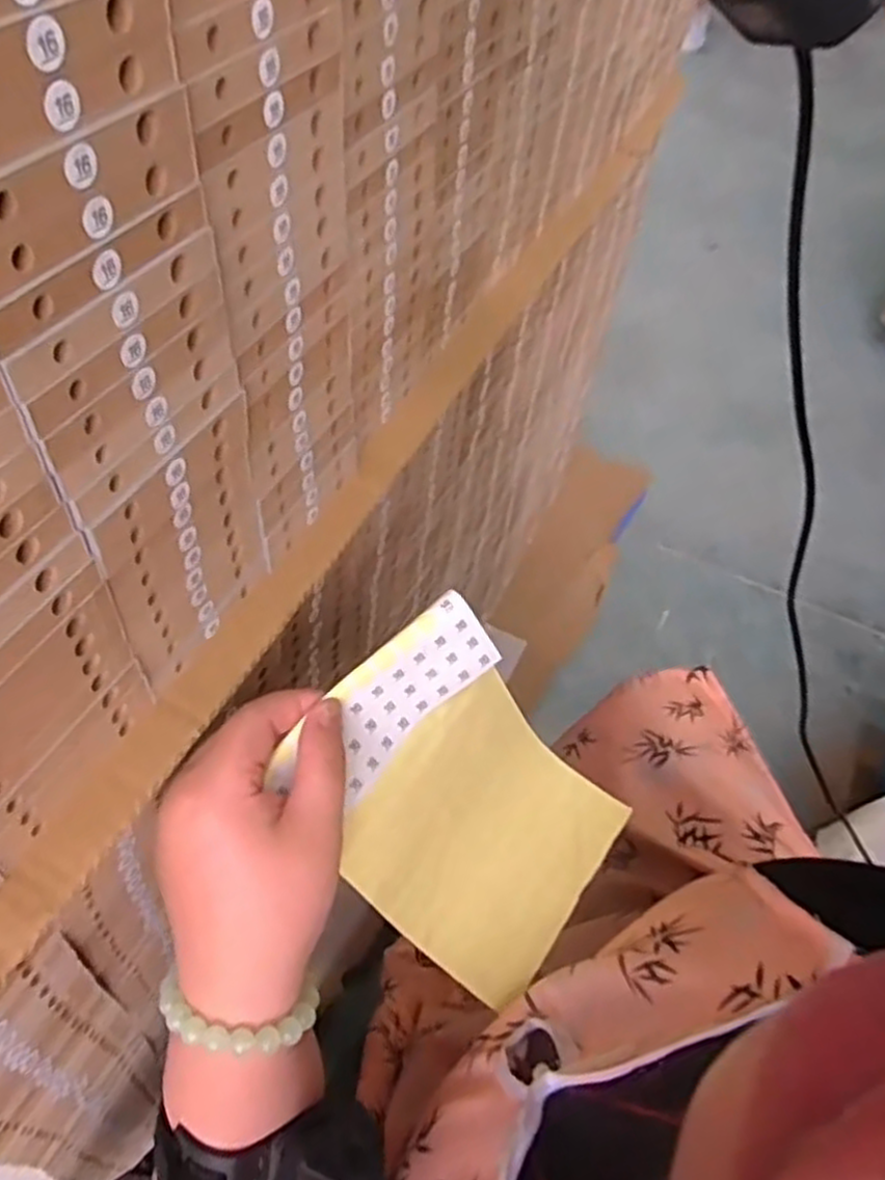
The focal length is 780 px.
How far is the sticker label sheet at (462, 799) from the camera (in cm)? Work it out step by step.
Edges: (336, 683), (549, 952)
True size ≈ 16.6 cm
Size in the image = √((549 - 336)² + (952 - 683)²) = 343 px
Distance from the camera = focal length · true size / size in the image = 780 · 16.6 / 343 = 37.7 cm
